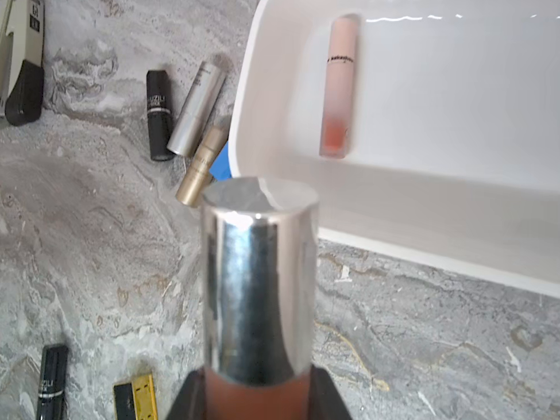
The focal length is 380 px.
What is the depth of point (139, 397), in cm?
30.5
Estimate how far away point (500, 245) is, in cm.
22.6
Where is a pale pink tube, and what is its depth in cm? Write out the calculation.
Location: (345, 28)
Edge pixels: (333, 158), (344, 16)
Size in pixels = √((344 − 333)² + (158 − 16)²) = 142 px
Actual size ≈ 9.3 cm
Depth = focal length × actual size / size in pixels = 380 × 9.3 / 142 = 24.9 cm
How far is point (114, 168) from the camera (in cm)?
37.9
